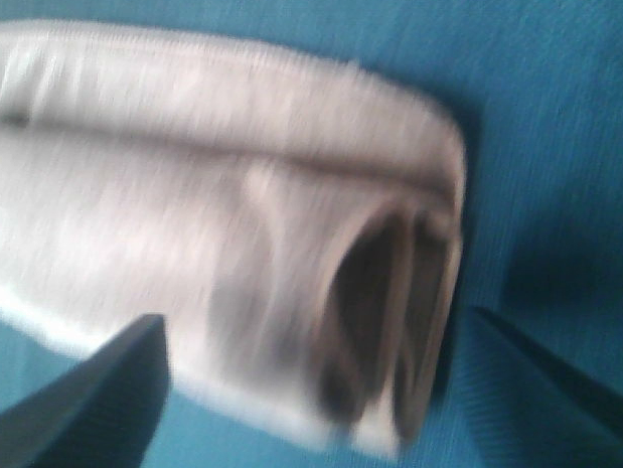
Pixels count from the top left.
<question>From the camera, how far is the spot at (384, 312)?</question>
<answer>12.7 centimetres</answer>
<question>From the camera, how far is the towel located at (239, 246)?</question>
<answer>12.6 centimetres</answer>
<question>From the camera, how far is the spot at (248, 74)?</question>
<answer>16.1 centimetres</answer>
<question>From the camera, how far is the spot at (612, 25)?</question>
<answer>12.4 centimetres</answer>
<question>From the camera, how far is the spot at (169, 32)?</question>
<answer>17.6 centimetres</answer>
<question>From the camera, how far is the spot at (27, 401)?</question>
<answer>8.1 centimetres</answer>
